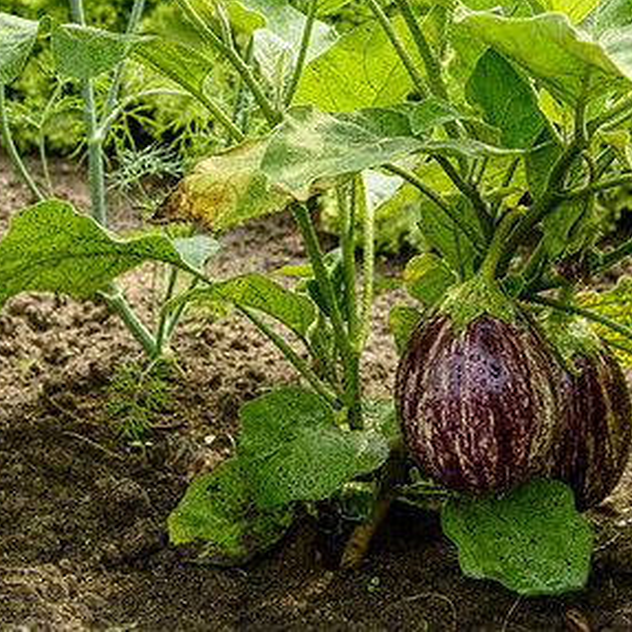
In this photo, of the large green leaf at 584,53 and the young leaf at 49,260, the one closer to the camera is the large green leaf.
The young leaf at 49,260 and the large green leaf at 584,53 sit about forty centimetres from each other.
